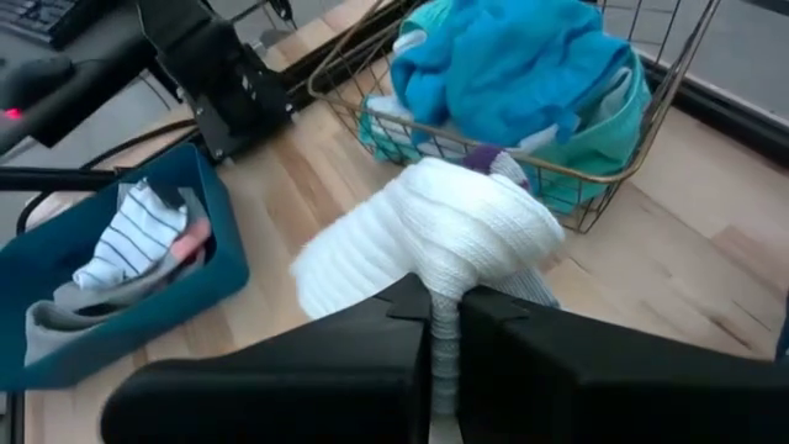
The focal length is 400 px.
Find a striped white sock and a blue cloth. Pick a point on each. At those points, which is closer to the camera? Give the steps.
Striped white sock: pixel (141, 233), depth ≈ 42.2 cm
Blue cloth: pixel (515, 62), depth ≈ 28.9 cm
Compare the depths: 28.9 < 42.2
Answer: blue cloth
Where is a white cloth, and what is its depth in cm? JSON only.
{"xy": [453, 226], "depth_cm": 9.8}
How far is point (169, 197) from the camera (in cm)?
44.5
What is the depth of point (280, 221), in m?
0.456
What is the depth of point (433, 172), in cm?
11.2
